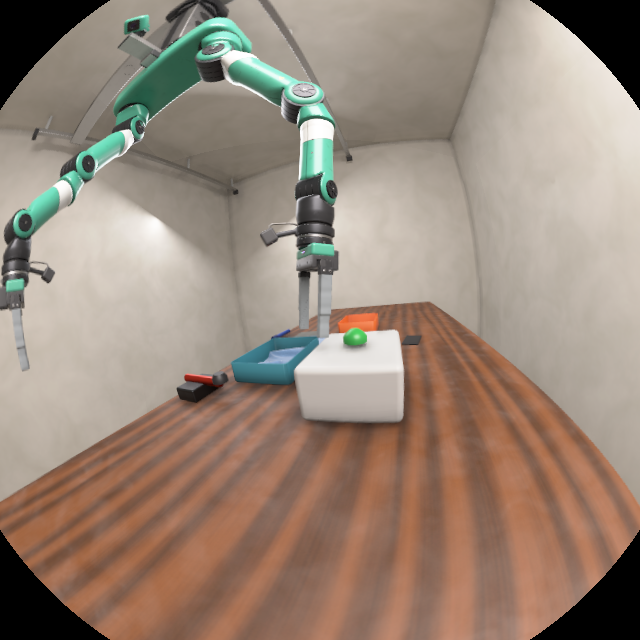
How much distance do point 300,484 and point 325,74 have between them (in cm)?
218.7

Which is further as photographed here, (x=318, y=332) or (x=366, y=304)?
(x=366, y=304)

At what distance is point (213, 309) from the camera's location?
2.606 metres

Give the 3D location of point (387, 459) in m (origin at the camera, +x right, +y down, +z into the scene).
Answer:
(0.076, 0.158, 0.221)

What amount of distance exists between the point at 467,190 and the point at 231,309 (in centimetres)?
328.6

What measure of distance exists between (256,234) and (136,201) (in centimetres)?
161.3

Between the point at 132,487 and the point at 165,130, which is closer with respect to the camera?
the point at 132,487

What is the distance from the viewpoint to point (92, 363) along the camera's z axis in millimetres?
1128

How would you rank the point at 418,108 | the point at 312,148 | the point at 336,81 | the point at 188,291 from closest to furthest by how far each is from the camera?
the point at 312,148, the point at 336,81, the point at 418,108, the point at 188,291

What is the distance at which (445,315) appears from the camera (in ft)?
3.022

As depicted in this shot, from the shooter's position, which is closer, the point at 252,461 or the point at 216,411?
the point at 252,461

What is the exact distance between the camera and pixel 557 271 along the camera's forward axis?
80.3 centimetres

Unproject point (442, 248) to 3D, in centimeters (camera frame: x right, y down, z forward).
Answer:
(135.4, -79.0, 222.0)

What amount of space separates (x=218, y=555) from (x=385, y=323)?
921 millimetres

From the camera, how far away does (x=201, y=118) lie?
1.267 metres

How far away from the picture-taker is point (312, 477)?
210mm

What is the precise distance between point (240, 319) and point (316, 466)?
310.8cm

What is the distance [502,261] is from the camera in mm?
1525

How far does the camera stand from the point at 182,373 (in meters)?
2.055

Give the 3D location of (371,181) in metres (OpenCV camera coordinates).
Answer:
(0.595, -1.599, 2.289)

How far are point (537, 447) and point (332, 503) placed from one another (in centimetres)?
24.1

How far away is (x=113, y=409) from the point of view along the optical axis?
4.058 feet

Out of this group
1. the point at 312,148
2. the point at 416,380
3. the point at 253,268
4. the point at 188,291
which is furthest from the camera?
the point at 253,268
